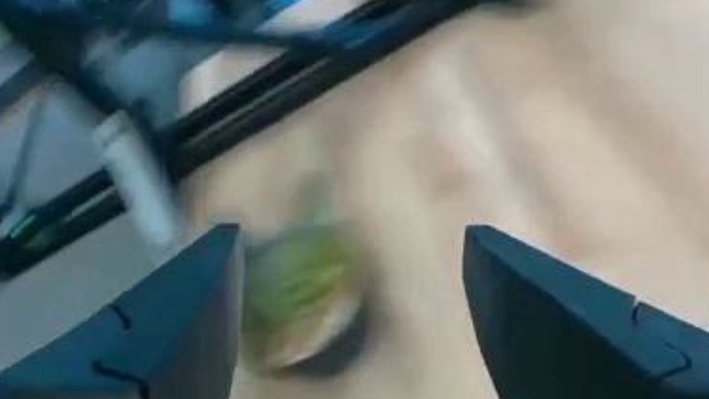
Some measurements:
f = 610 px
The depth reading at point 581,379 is 7.6 cm.
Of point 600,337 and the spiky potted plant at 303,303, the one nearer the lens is point 600,337.
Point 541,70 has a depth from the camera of 49.6 cm.
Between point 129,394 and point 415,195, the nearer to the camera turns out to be point 129,394.
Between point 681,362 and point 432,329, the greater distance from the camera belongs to point 432,329.
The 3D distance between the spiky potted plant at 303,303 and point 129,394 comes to 34.5 cm.
